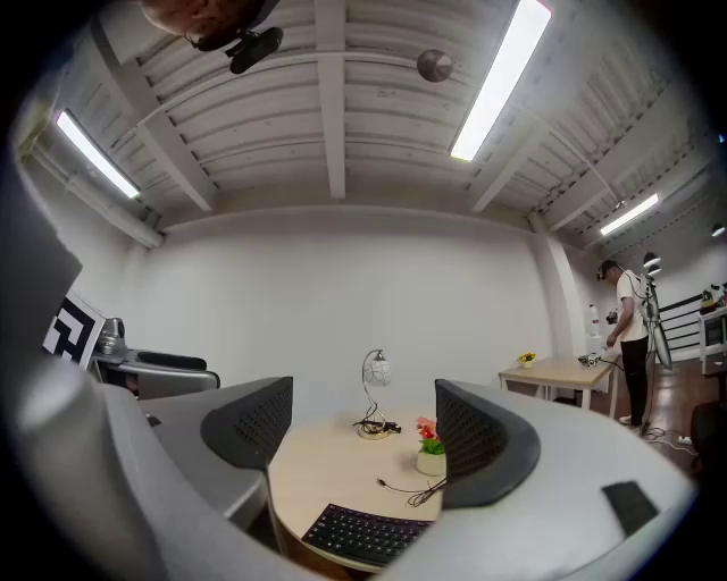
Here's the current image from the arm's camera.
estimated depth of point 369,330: 4.8 feet
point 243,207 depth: 5.2 feet
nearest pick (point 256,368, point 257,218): point 256,368
